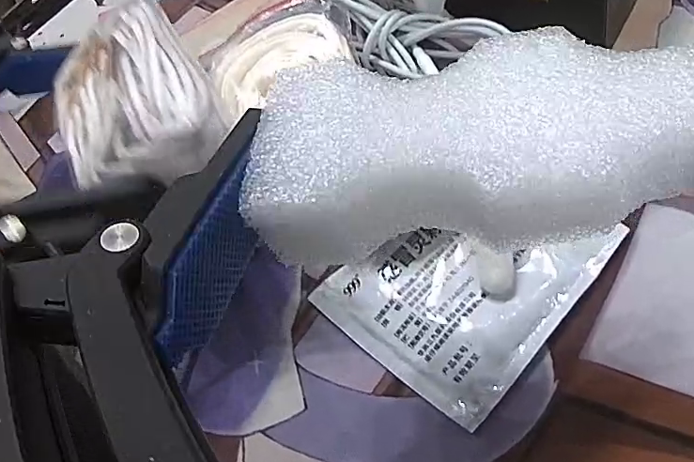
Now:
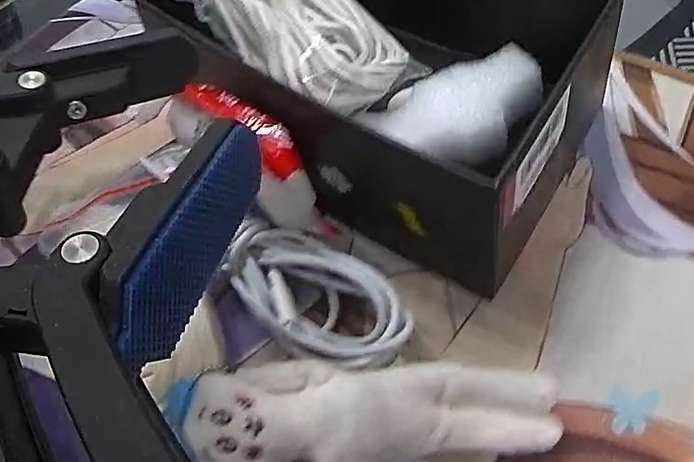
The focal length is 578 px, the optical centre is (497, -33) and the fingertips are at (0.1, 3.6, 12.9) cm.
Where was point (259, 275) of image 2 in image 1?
[405, 52]
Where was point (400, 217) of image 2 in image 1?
out of view
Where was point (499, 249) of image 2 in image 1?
out of view
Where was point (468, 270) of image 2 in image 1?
[584, 17]
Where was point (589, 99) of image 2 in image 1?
out of view
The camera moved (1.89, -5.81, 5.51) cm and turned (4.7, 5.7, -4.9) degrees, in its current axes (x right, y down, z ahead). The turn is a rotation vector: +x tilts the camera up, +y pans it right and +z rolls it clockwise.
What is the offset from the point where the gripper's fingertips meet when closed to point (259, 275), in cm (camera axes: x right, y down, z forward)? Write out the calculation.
Match in image 1: (405, 52)
Lens distortion: too large to triangulate
Estimated depth ≈ 16.6 cm
Right of the camera ≈ -8.2 cm
Down from the camera ≈ 10.6 cm
From the fingertips = (right, down, depth) − fingertips = (-8.2, 10.6, 16.6) − (0.1, 3.6, 12.9) = (-8.3, 7.0, 3.7) cm
Between the fingers? no
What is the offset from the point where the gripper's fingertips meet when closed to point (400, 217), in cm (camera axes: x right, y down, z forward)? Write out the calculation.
Match in image 1: out of view, so can't triangulate
Estimated depth ≈ 18.0 cm
Right of the camera ≈ -3.3 cm
Down from the camera ≈ 8.4 cm
From the fingertips = (right, down, depth) − fingertips = (-3.3, 8.4, 18.0) − (0.1, 3.6, 12.9) = (-3.4, 4.8, 5.1) cm
Between the fingers? no
